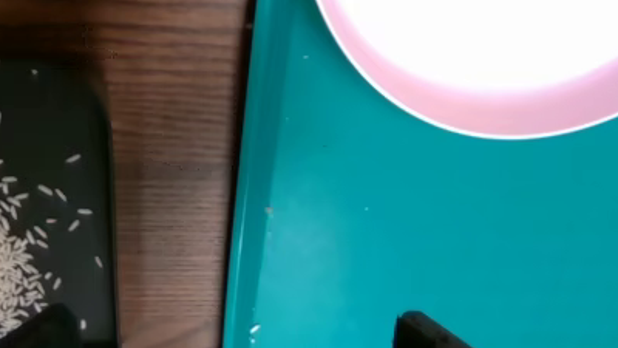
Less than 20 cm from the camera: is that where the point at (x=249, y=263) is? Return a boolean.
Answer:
false
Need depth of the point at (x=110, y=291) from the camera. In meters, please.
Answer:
approximately 0.234 m
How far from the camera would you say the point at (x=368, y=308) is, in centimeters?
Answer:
approximately 26.9 cm
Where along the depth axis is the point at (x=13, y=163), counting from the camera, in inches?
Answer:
approximately 7.7 in
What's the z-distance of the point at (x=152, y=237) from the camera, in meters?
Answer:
approximately 0.229 m
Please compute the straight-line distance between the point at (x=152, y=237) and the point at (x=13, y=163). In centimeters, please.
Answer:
approximately 6.9 cm
